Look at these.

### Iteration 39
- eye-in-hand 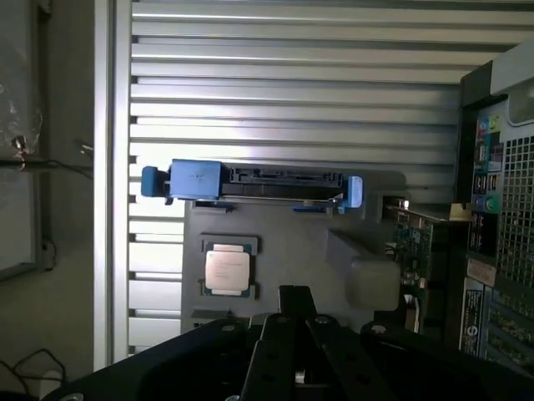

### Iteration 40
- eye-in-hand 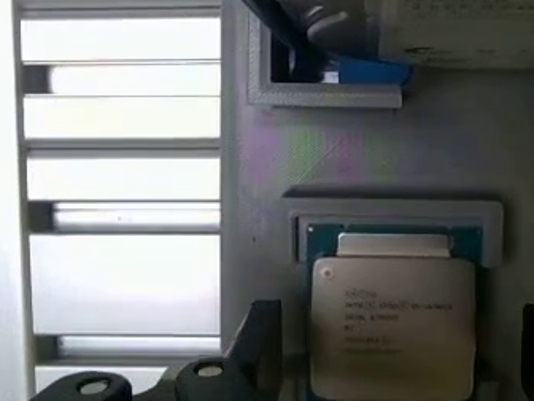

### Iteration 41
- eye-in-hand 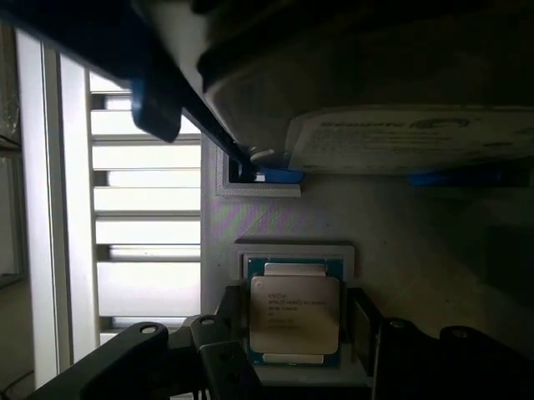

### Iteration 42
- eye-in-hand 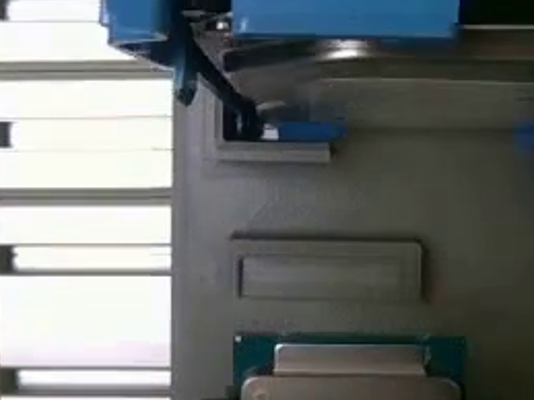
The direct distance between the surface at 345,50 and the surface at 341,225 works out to 0.149 m.
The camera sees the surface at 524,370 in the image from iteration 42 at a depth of 0.246 m.
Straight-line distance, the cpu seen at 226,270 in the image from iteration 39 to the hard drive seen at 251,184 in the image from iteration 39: 0.159 m.
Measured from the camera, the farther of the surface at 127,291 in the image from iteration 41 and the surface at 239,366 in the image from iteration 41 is the surface at 127,291 in the image from iteration 41.
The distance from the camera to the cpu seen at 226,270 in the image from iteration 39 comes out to 0.314 m.
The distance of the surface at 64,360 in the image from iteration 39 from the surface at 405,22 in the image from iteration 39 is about 1.448 m.
